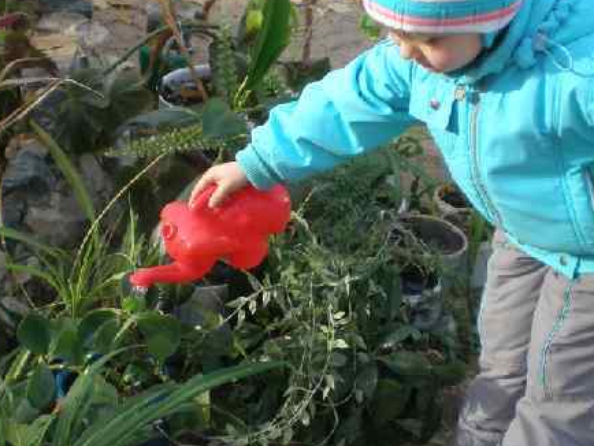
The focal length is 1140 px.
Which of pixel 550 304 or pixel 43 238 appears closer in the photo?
pixel 550 304

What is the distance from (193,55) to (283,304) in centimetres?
168

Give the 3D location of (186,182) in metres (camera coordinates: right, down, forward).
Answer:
(-0.26, -0.09, 2.67)

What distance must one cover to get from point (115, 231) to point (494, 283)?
986 mm

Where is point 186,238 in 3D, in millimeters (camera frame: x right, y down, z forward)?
(-198, 28, 2044)

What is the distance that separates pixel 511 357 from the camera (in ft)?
7.46

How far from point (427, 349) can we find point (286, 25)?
2.86ft

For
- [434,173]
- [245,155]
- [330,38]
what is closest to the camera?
[245,155]

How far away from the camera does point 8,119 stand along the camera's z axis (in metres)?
2.58

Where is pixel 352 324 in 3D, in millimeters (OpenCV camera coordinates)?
(112, 207, 2329)

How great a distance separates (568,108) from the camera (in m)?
1.72

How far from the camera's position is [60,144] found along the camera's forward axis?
276cm

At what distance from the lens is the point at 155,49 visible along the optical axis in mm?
3063

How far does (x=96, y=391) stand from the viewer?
6.91ft

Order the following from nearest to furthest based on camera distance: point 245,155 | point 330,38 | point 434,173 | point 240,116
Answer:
point 245,155 → point 240,116 → point 434,173 → point 330,38

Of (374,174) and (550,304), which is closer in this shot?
(550,304)

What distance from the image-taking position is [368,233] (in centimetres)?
247

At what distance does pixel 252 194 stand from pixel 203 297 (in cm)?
39

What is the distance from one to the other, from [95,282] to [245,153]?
0.61 m

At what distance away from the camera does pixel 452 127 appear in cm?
190

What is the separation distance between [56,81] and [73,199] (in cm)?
29

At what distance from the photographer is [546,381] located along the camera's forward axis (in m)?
2.11
